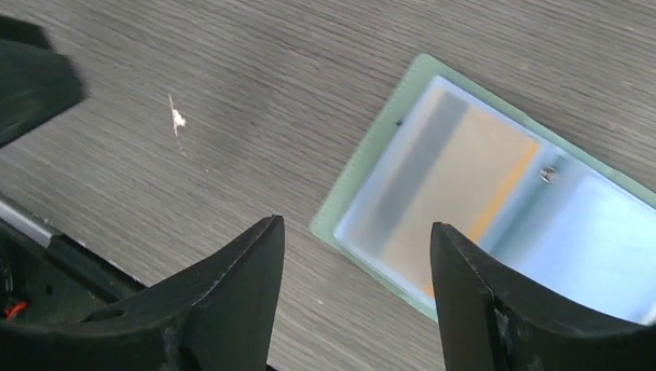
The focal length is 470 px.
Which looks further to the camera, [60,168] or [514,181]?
[60,168]

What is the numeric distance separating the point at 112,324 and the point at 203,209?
0.201 m

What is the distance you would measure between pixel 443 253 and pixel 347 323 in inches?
5.21

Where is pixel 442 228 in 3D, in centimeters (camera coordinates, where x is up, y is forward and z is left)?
(-1.3, 13.6, -3.4)

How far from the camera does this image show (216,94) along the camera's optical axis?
261 millimetres

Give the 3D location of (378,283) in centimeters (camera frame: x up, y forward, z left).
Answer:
(-4.9, 23.4, -2.6)

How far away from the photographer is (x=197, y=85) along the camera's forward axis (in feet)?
0.867

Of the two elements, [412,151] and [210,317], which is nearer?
[210,317]

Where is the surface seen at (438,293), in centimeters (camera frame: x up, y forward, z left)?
(-3.0, 12.9, -3.1)

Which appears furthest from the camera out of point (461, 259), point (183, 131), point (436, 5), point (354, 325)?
point (183, 131)

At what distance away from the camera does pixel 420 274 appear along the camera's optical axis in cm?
21.8

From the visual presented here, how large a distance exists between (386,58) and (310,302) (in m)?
0.131

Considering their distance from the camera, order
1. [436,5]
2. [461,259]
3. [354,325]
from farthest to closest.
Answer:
[354,325], [436,5], [461,259]

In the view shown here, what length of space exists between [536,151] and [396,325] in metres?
0.108

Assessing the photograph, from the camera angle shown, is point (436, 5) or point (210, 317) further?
point (436, 5)

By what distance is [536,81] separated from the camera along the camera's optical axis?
0.664ft

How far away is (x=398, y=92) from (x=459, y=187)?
5.4cm

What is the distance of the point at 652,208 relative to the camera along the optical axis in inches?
7.25

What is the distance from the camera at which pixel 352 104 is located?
0.765 ft

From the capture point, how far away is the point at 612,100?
0.629 feet

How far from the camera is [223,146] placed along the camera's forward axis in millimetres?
261

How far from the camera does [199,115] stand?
26.5 cm

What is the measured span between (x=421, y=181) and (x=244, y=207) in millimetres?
99
